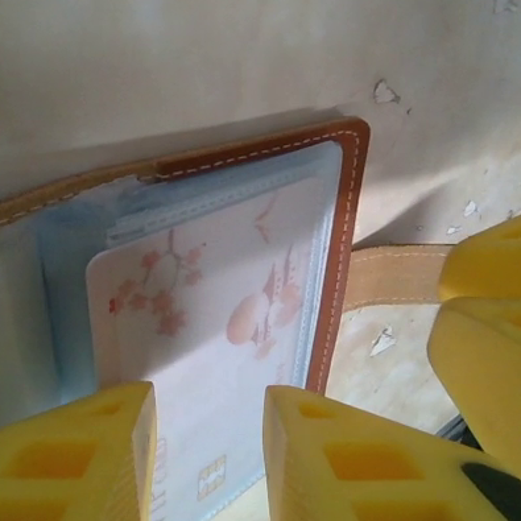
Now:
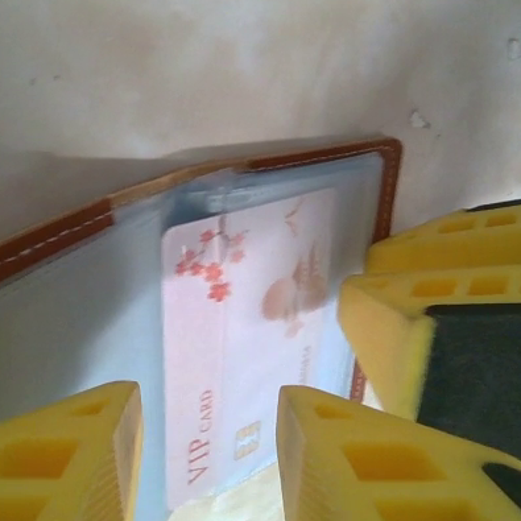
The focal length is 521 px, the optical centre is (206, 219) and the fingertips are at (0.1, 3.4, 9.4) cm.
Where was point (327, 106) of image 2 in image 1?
[269, 79]
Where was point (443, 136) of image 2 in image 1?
[414, 111]
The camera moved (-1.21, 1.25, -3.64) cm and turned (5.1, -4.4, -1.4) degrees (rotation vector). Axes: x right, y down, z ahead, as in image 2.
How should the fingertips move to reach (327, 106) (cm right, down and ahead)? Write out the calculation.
Match in image 1: (269, 79)
Lens distortion: small
With the camera's turn undone = (269, 79) rotated by (-5.1, 4.4, 1.4) degrees = (311, 128)
Disparity in y = 128 - 106 = 22 px
Pixels from centre = 128 - 219 = -91 px
Depth = (focal length · move down - pixels from centre · move ahead) / disparity = (521 · 1.25 - (-91) · (-3.64)) / 22 = (651.25 - 331.24) / 22 = 320.01 / 22 = 14.5 cm
Right of the camera = (x - centre x) · depth / focal length = (327 - 206) · 14.5 / 521 = 3.4 cm
Down from the camera = (y - centre y) · depth / focal length = (106 - 219) · 14.5 / 521 = -3.1 cm
From the fingertips = (right, down, depth) - fingertips = (3.4, -3.1, 14.5) - (0.1, 3.4, 9.4) = (3.3, -6.5, 5.1) cm
Is that point where the fingertips would close? no
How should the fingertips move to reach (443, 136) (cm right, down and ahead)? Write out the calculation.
Match in image 1: (414, 111)
Lens distortion: small
With the camera's turn undone = (414, 111) rotated by (-5.1, 4.4, 1.4) degrees = (461, 161)
Disparity in y = 161 - 136 = 25 px
Pixels from centre = 161 - 219 = -58 px
Depth = (focal length · move down - pixels from centre · move ahead) / disparity = (521 · 1.25 - (-58) · (-3.64)) / 25 = (651.25 - 211.12) / 25 = 440.13 / 25 = 17.6 cm
Right of the camera = (x - centre x) · depth / focal length = (443 - 206) · 17.6 / 521 = 8.0 cm
Down from the camera = (y - centre y) · depth / focal length = (136 - 219) · 17.6 / 521 = -2.8 cm
From the fingertips = (right, down, depth) - fingertips = (8.0, -2.8, 17.6) - (0.1, 3.4, 9.4) = (7.9, -6.2, 8.2) cm
Is that point where the fingertips would close? no
